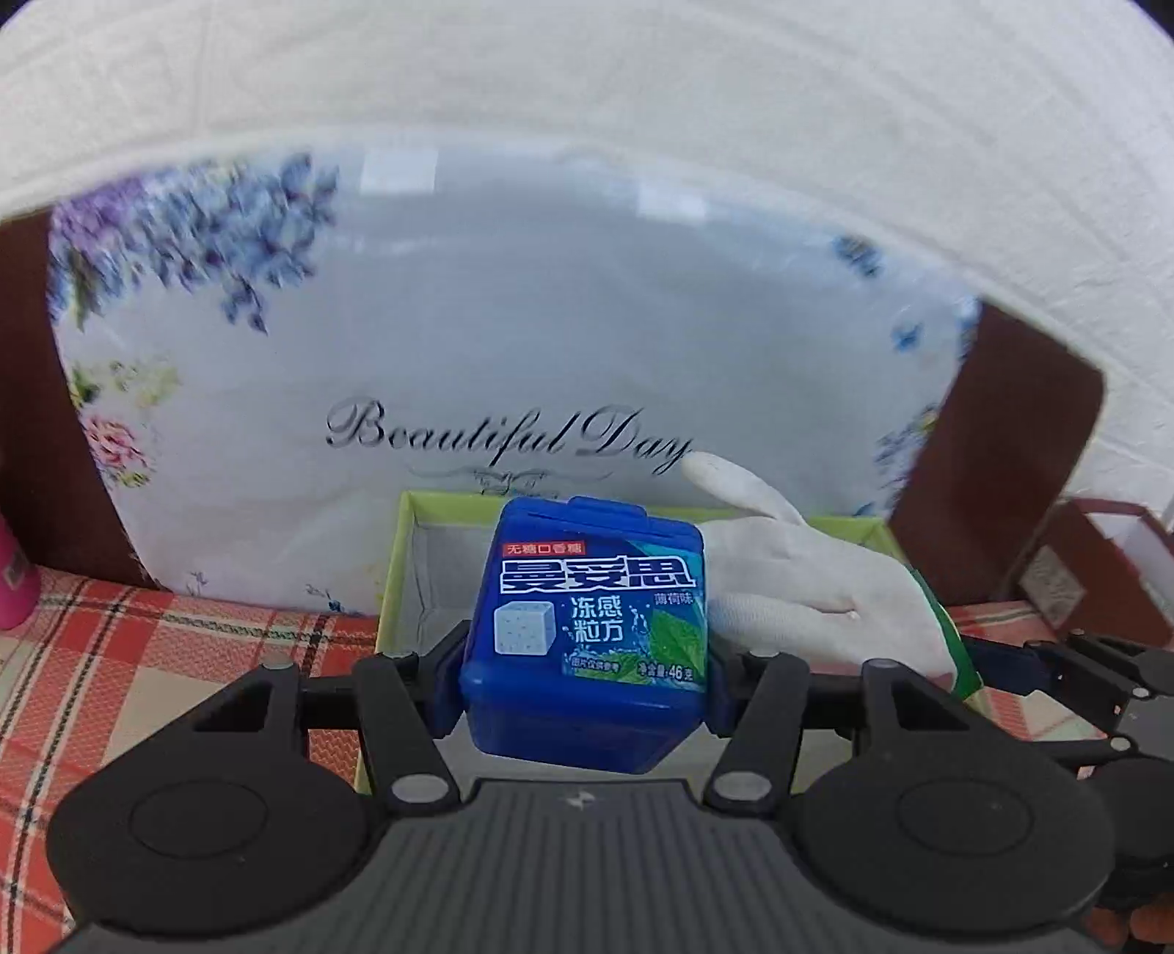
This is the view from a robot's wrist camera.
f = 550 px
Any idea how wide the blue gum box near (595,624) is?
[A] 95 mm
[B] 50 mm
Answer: B
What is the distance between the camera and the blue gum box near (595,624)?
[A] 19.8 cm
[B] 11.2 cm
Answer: B
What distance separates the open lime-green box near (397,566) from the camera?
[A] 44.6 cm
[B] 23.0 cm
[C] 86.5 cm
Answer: B
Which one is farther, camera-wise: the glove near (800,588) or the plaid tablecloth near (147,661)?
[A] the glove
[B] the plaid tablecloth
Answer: B
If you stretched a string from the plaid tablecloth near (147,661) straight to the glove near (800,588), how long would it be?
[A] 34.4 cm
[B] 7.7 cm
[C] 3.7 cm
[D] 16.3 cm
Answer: A
